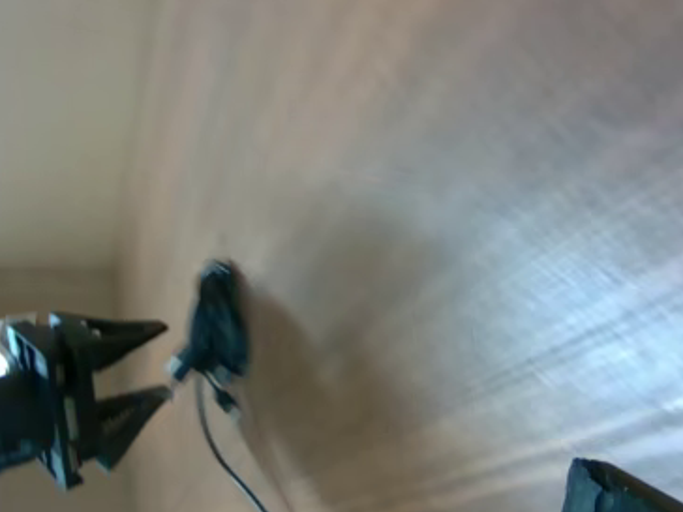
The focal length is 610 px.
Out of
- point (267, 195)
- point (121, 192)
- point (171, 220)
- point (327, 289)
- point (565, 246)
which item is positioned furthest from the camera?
point (121, 192)

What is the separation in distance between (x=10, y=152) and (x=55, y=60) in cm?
17.4

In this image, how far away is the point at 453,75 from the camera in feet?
0.672

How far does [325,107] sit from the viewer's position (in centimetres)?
28.8

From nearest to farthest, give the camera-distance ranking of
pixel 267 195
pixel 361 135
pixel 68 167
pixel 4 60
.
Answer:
pixel 361 135, pixel 267 195, pixel 4 60, pixel 68 167

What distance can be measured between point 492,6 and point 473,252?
7.5cm

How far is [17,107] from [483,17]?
0.692 meters

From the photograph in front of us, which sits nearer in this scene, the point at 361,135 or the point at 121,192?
the point at 361,135

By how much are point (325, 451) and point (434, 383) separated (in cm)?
10.2

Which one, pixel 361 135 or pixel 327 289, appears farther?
pixel 327 289

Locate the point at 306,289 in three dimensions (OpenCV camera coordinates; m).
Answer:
(-0.018, 0.017, 0.310)

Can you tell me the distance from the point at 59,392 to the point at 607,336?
0.314 m

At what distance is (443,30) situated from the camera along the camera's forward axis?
0.683 ft

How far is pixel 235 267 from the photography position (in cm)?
41.4

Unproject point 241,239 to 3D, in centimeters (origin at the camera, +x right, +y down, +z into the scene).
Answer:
(-6.7, -1.1, 40.0)

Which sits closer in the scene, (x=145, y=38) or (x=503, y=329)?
(x=503, y=329)

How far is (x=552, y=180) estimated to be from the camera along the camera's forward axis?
0.555 feet

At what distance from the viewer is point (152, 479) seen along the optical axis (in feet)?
2.400

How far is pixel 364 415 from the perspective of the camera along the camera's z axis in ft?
0.859

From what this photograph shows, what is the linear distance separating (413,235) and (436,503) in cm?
9.6

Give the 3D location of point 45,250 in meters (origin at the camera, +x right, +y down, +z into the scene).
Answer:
(-0.493, -0.009, 0.972)

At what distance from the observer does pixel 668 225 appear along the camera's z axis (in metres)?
0.141

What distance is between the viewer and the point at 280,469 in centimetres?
34.8
